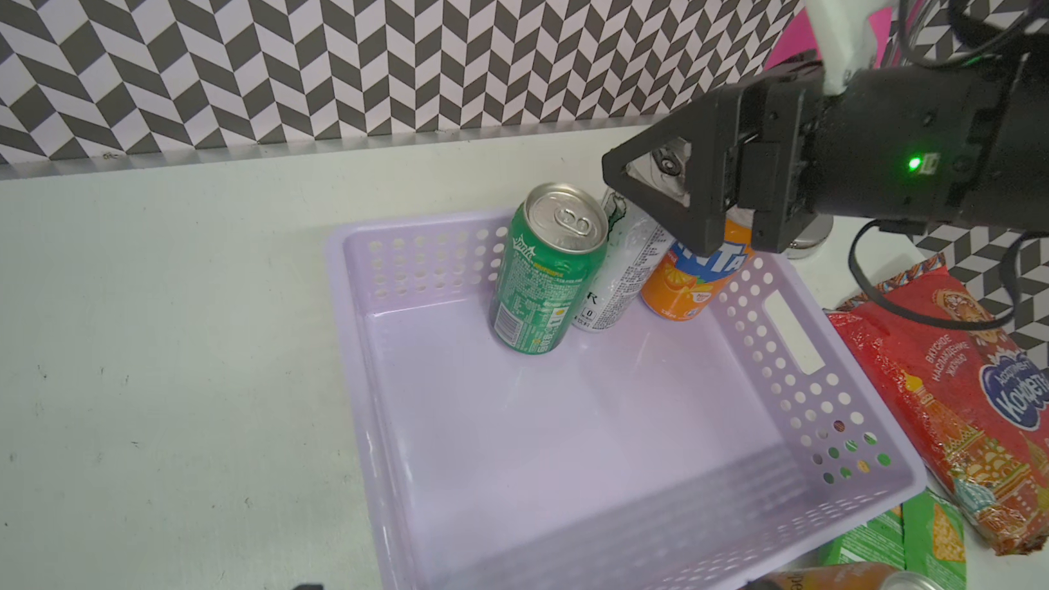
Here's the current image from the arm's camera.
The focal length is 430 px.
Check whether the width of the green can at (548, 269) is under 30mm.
no
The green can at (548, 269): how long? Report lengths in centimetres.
12.1cm
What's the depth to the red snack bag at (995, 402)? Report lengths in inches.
15.1in
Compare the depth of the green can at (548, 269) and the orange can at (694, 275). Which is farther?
the orange can
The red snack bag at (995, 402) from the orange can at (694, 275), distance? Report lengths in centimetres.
30.1cm
